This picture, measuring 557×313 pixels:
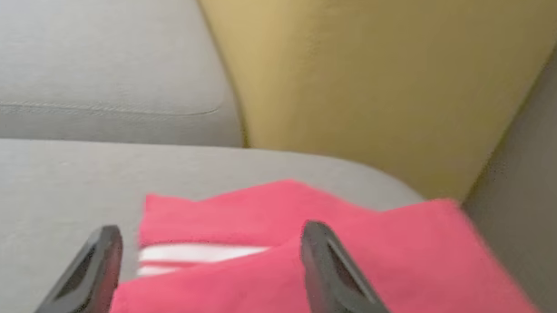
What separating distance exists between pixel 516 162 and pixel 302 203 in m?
0.463

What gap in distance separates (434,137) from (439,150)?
24 mm

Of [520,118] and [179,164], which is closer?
[179,164]

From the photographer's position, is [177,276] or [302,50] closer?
[177,276]

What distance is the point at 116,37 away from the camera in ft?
1.944

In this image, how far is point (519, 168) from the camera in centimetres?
59.9

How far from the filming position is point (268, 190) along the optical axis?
23.4 cm

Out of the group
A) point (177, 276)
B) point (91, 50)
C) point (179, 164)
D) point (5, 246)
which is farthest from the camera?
point (91, 50)

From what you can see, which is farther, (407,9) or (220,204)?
(407,9)

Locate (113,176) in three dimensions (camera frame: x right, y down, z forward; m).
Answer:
(-0.120, 0.014, 0.313)

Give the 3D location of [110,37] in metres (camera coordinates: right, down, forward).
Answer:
(-0.225, -0.160, 0.587)

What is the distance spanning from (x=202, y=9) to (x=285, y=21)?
0.537 metres

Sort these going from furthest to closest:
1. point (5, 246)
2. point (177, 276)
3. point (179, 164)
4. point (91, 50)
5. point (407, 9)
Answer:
point (91, 50), point (407, 9), point (179, 164), point (5, 246), point (177, 276)

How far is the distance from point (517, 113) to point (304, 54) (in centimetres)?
27.2

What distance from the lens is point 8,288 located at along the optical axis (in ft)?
0.657

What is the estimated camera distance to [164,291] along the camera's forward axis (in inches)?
6.23

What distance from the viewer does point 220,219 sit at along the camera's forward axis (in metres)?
0.215

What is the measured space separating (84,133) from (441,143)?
41.6cm

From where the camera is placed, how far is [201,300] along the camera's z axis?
15.9 cm

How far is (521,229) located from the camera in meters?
0.594

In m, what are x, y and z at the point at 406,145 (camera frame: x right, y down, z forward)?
(0.147, -0.011, 0.558)

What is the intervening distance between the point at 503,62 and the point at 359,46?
0.166 m

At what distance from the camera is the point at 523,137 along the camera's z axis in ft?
1.946
